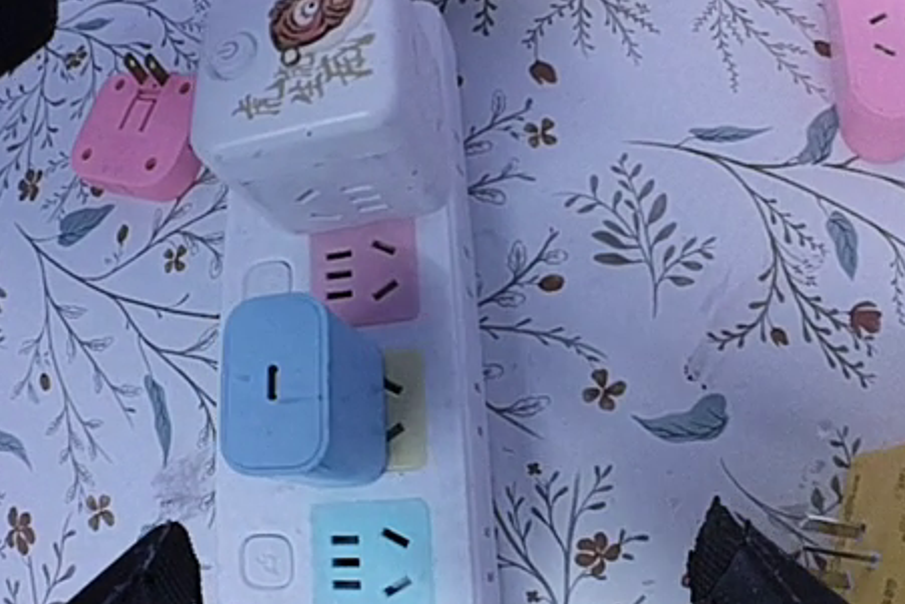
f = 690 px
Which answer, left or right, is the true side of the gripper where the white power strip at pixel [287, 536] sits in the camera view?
Left.
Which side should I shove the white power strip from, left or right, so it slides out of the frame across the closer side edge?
Right.
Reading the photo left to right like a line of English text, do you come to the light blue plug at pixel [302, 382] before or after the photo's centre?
Before.
